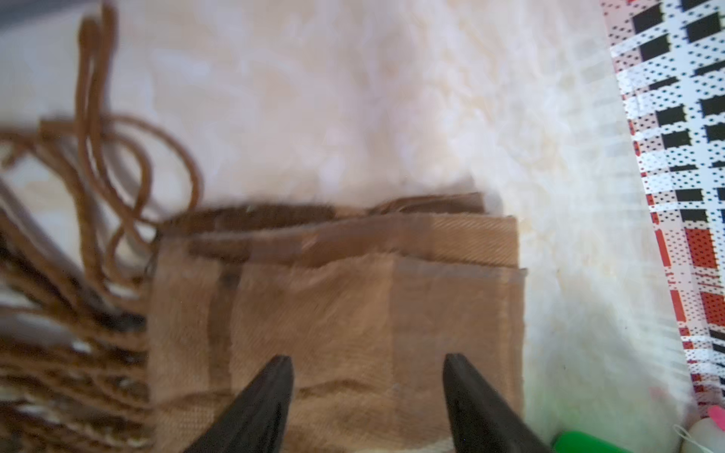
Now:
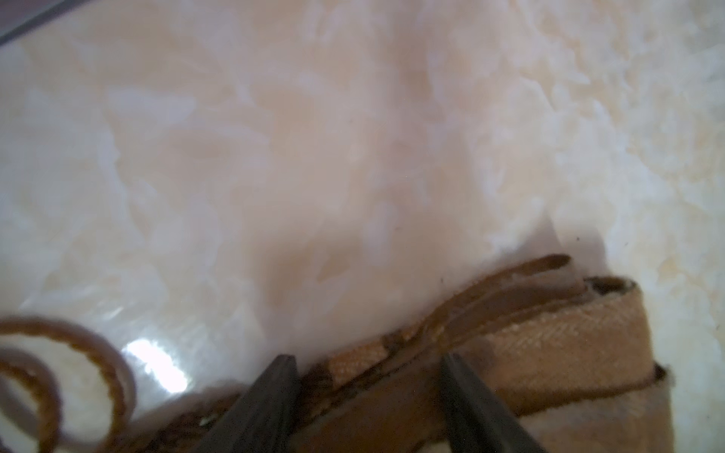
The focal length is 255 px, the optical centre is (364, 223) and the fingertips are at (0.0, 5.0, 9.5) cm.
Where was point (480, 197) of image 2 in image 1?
[399, 159]
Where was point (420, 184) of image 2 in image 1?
[360, 145]
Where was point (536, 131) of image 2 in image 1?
[438, 122]
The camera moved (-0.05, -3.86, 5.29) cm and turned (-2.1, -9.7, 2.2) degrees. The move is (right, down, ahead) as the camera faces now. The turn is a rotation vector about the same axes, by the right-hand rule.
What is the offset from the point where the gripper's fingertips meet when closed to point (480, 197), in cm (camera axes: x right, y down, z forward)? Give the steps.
In image 1: (399, 159)
Lens distortion: small, but non-square pixels can throw off triangulation
Estimated depth ≈ 11.8 cm
Right of the camera = (x − centre x) × depth / focal length = (480 − 364) × 11.8 / 255 = 5.4 cm
Down from the camera = (y − centre y) × depth / focal length = (197 − 223) × 11.8 / 255 = -1.2 cm
Offset = (right, down, depth) − fingertips = (5.4, -1.2, 11.8) − (0.0, 5.0, 9.5) = (5.4, -6.2, 2.3) cm
Between the fingers? no
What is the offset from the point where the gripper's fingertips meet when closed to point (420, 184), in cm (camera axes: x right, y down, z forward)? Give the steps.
In image 1: (360, 145)
Lens distortion: small, but non-square pixels can throw off triangulation
Estimated depth ≈ 10.9 cm
Right of the camera = (x − centre x) × depth / focal length = (420 − 364) × 10.9 / 255 = 2.4 cm
Down from the camera = (y − centre y) × depth / focal length = (184 − 223) × 10.9 / 255 = -1.7 cm
Offset = (right, down, depth) − fingertips = (2.4, -1.7, 10.9) − (0.0, 5.0, 9.5) = (2.4, -6.7, 1.4) cm
Between the fingers? no
